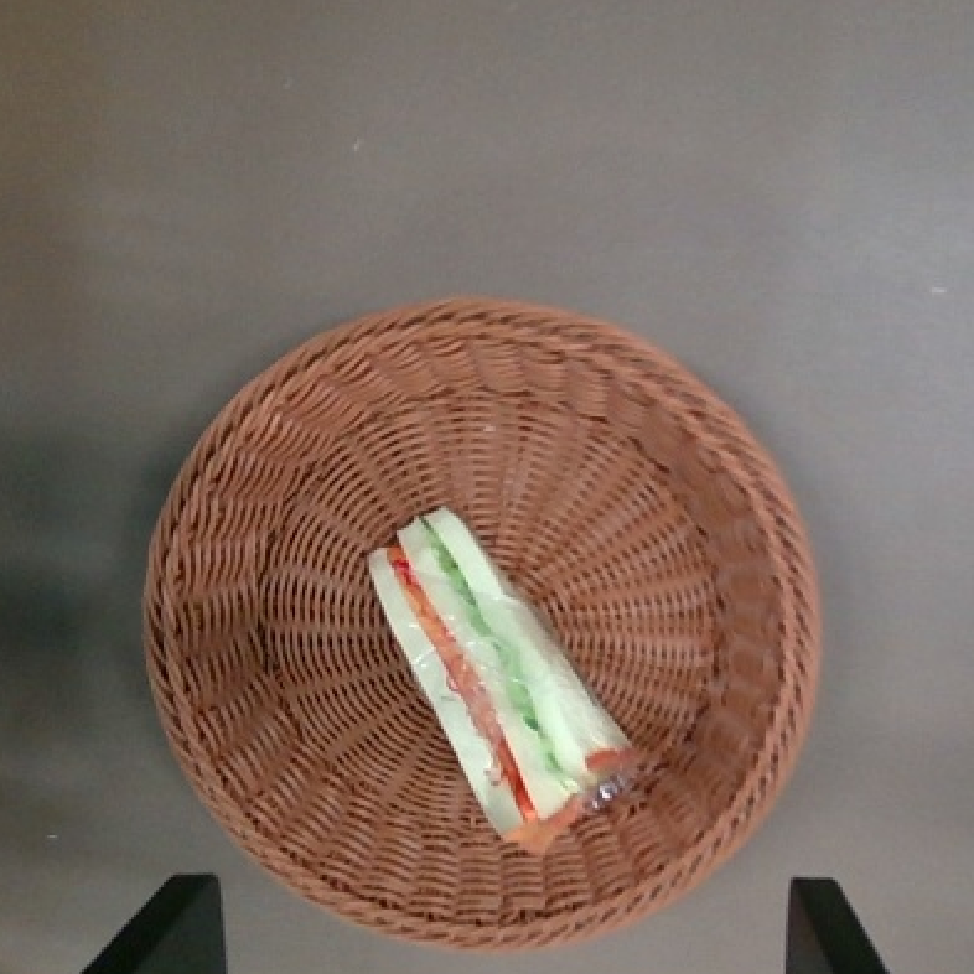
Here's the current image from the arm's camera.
jaw tips to the sandwich forward along the gripper's pointing direction (mm): 216
EE vertical move in image to aim at the basket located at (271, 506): up
end effector lateral offset to the basket (mm; use signs: + is right): -130
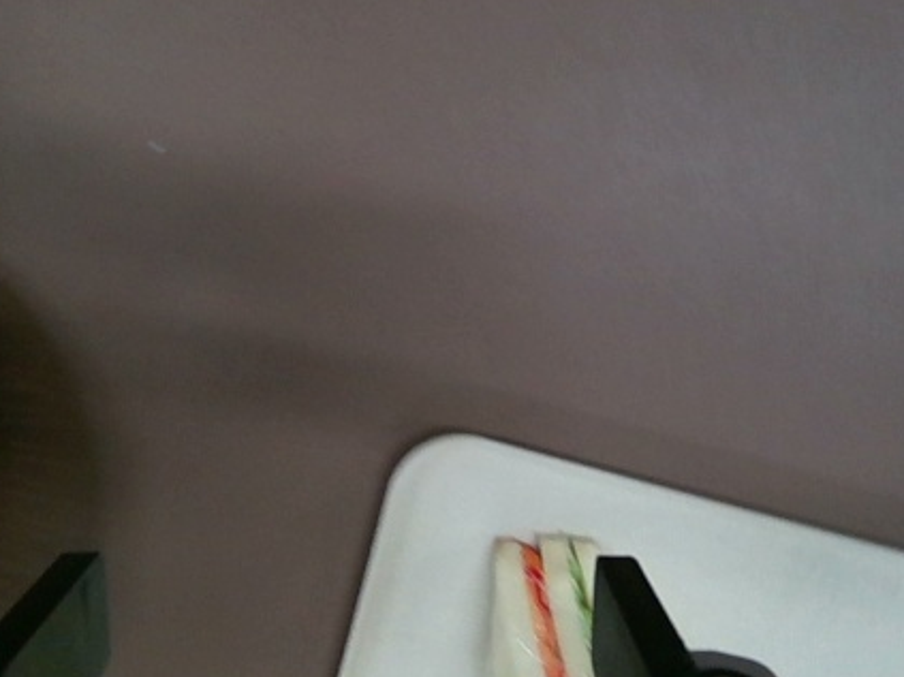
jaw tips to the pale tray located at (434, 545) forward along the gripper's pointing direction (mm): 204
EE vertical move in image to aim at the sandwich located at (546, 665): down
end effector lateral offset to the sandwich located at (546, 665) (mm; use signs: + is right): 72
